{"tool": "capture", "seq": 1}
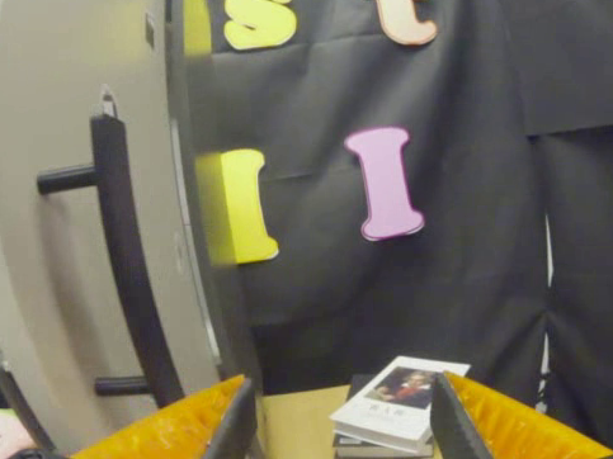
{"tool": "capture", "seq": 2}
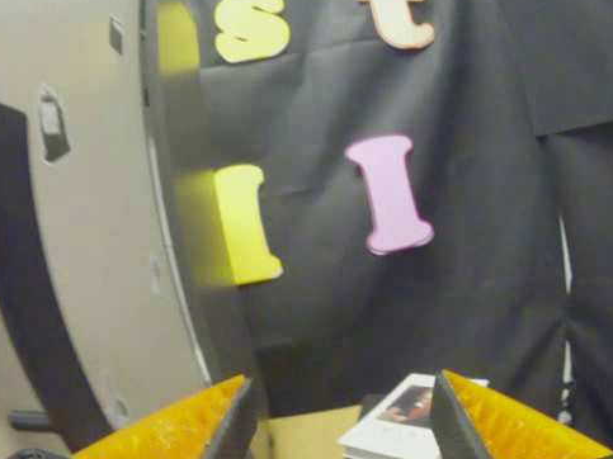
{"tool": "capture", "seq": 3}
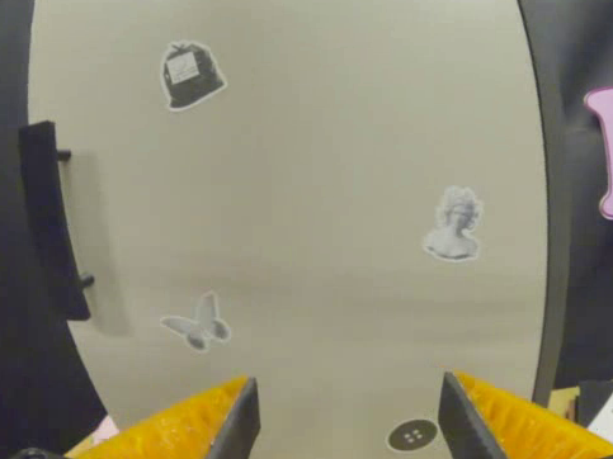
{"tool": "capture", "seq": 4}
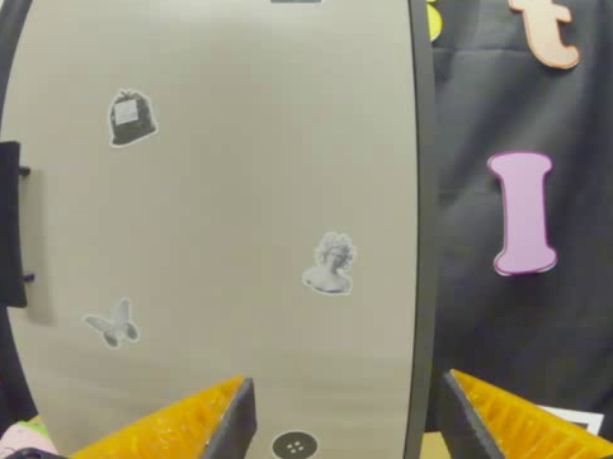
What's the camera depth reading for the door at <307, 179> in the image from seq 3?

264 mm

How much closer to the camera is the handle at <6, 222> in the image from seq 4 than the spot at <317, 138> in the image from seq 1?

729 mm

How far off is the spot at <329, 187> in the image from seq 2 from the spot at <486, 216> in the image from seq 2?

402 mm

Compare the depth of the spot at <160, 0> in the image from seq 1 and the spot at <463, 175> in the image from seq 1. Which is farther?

the spot at <463, 175> in the image from seq 1

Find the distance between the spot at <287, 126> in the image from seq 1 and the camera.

1006 mm

